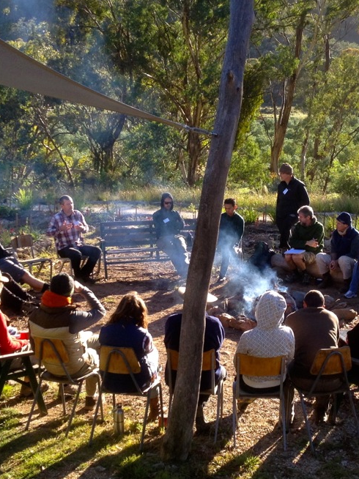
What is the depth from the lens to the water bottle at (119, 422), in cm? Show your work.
Edge pixels: (119, 405), (119, 435)
True size across the view ≈ 20.5 cm
Size in pixels = 435 - 405 = 30 px
Focal length ≈ 650 px
Distance = focal length × true size / size in pixels = 650 × 20.5 / 30 = 444.2 cm
